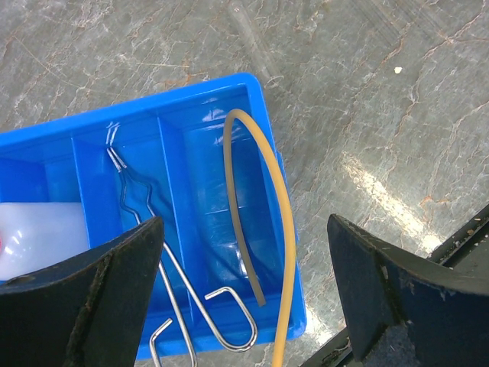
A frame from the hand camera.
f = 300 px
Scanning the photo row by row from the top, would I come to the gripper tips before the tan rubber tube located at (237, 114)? No.
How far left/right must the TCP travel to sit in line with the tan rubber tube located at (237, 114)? Measured left/right from the fingertips, the tan rubber tube located at (237, 114) sits 0.007 meters to the left.
